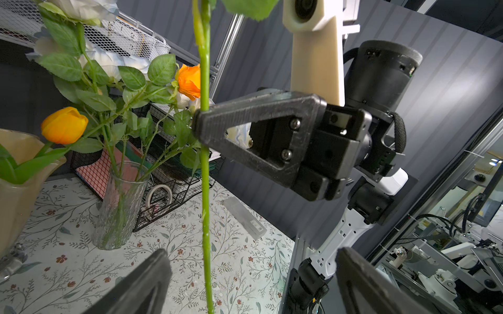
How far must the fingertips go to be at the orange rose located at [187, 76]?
Something like 0.32 m.
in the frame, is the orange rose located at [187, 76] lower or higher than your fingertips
The orange rose located at [187, 76] is higher in the frame.
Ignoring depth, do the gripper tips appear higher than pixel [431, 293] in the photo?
Yes.
